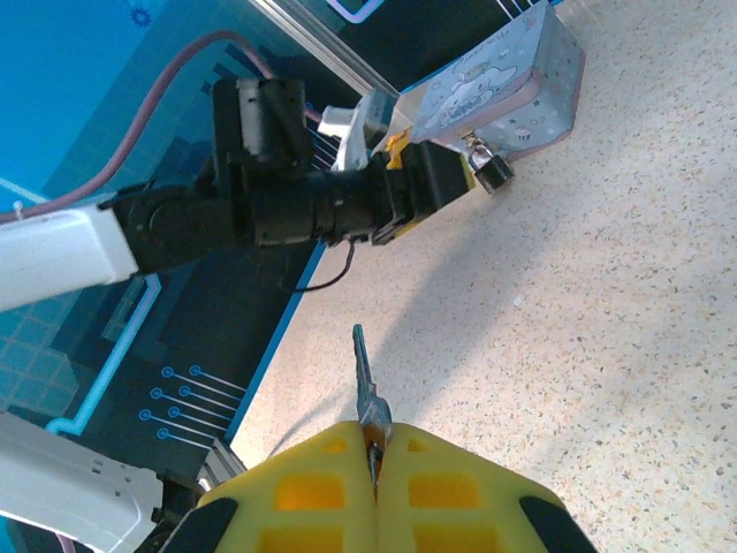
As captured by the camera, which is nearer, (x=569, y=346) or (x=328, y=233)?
(x=569, y=346)

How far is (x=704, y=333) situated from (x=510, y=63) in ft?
0.996

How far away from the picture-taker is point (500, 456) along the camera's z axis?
0.328 metres

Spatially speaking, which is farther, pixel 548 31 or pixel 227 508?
pixel 548 31

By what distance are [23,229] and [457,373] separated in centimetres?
34.5

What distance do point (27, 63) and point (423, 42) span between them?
23.89 inches

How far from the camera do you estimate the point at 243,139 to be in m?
0.328

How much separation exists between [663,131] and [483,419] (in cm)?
26.8

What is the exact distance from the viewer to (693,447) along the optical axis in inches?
9.42

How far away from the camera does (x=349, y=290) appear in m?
0.647

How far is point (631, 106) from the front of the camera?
391 millimetres

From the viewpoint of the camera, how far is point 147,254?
0.313m

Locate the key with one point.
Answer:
(365,381)

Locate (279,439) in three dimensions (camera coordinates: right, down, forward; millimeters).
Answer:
(-122, 212, 602)

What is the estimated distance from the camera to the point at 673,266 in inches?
11.60

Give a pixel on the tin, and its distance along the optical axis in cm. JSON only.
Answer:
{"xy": [508, 81], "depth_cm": 42.4}

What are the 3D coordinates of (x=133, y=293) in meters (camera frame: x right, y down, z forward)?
(-0.376, 0.019, 0.711)

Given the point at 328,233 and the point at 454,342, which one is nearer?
the point at 328,233

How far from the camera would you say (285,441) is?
0.587 m
